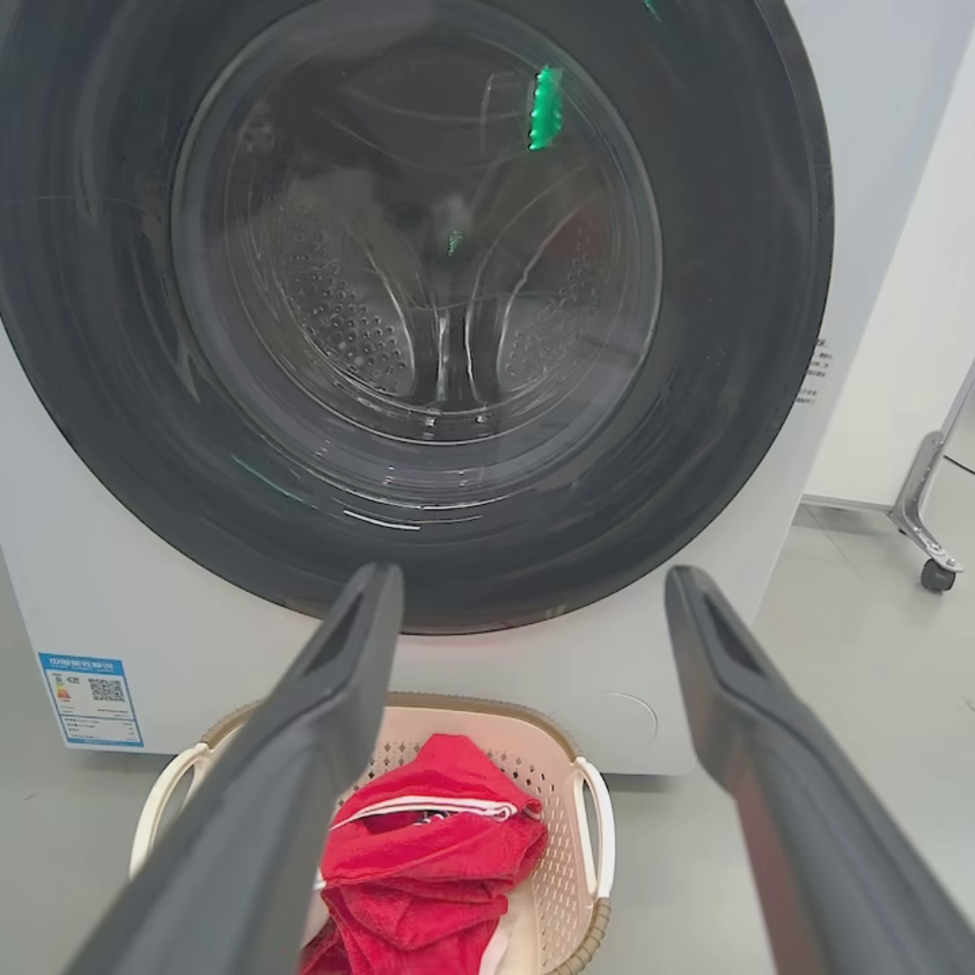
Can the hand, opened 70 centimeters, get around the perforated steel drum at (314, 324)? (yes/no)
Yes.
Give me the depth of the perforated steel drum at (314, 324).
45.3 centimeters or so.
